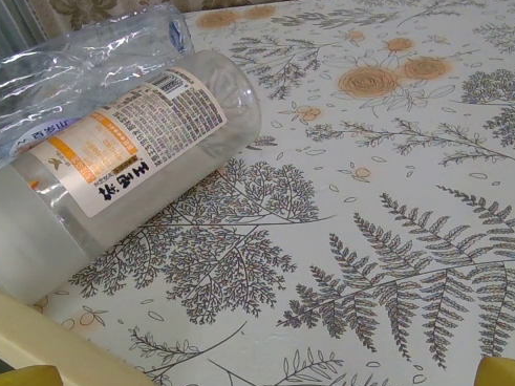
(1) If objects in the photo were listed from top to bottom, which of the frosted orange-labelled bottle located at (119, 170) or the yellow calculator located at (105, 381) would come earlier?
Solution: The frosted orange-labelled bottle.
(2) Does the left half of the photo contain more or less of the yellow calculator located at (105, 381) than the right half?
Solution: More.
